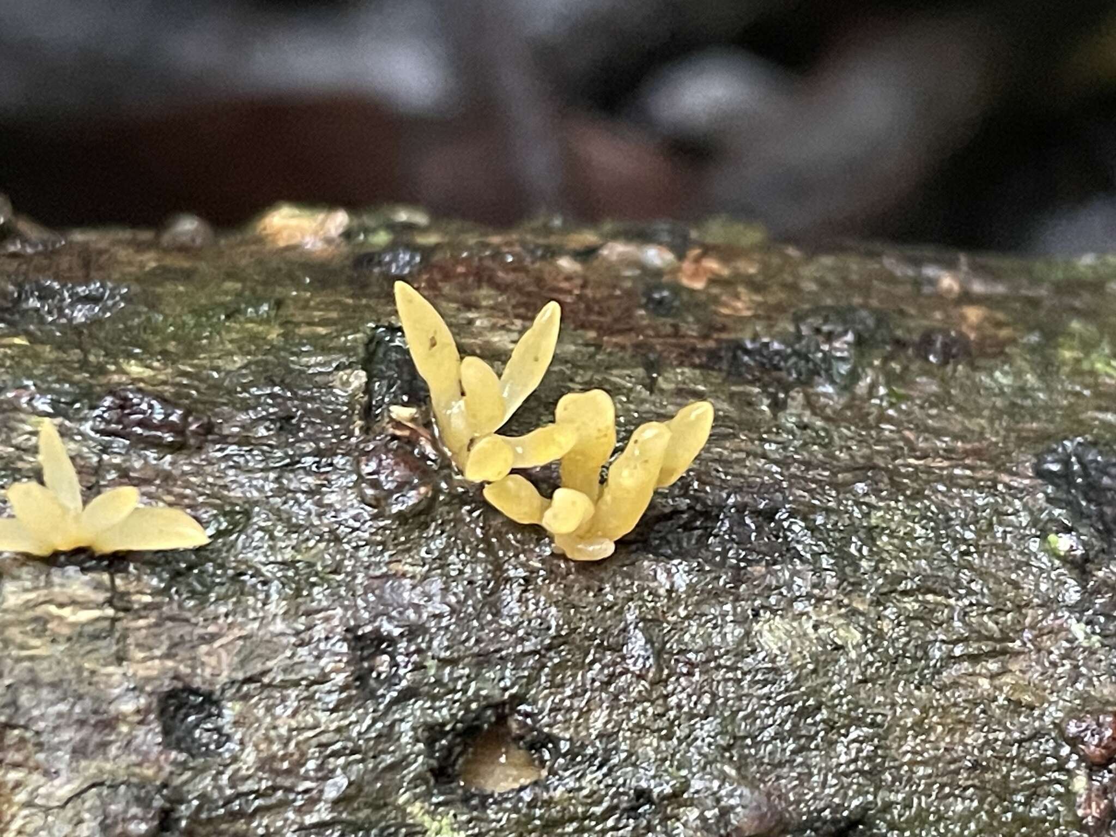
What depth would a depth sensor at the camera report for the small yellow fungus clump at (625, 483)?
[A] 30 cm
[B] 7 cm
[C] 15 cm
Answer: [B] 7 cm
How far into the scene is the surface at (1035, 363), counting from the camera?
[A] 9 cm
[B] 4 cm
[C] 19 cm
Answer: [A] 9 cm
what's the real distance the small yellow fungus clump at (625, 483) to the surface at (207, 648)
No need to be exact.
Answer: 2 cm.
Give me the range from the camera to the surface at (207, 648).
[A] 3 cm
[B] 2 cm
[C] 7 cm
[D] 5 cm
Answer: [C] 7 cm
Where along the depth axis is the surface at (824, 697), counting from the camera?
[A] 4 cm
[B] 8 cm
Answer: [B] 8 cm
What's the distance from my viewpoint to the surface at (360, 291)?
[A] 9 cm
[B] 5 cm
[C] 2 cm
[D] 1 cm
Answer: [A] 9 cm
